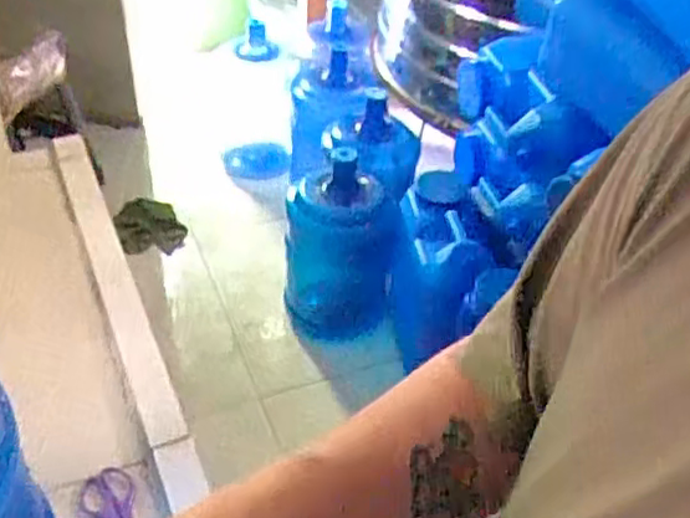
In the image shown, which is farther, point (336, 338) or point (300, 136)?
point (300, 136)

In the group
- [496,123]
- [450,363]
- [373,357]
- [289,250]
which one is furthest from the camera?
[373,357]

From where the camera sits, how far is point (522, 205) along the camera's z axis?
67.58 inches

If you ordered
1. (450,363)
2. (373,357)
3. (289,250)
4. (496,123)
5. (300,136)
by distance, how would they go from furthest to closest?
(300,136)
(373,357)
(289,250)
(496,123)
(450,363)

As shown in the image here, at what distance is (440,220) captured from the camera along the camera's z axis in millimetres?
1808

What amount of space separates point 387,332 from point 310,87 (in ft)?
2.66

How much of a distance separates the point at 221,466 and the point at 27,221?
0.91 meters

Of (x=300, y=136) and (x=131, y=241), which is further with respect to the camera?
(x=300, y=136)

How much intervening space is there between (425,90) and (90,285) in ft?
4.20

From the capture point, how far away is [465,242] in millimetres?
1738

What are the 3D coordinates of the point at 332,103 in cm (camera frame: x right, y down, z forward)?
(-3.7, -46.9, 235.1)

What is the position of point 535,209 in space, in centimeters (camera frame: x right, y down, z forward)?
(42.0, -11.0, 171.1)

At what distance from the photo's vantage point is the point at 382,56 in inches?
105.05

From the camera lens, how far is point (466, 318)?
198.6cm

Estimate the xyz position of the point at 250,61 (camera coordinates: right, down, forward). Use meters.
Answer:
(-0.278, -0.581, 2.299)

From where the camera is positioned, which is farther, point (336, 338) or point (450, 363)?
point (336, 338)

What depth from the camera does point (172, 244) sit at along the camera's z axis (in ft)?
7.28

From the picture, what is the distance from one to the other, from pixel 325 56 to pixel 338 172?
678 millimetres

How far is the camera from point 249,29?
2.16 m

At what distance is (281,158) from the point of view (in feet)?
8.60

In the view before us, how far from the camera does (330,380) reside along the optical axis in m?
2.06

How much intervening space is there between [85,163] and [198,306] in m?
0.65

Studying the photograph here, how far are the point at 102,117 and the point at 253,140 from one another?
551 millimetres
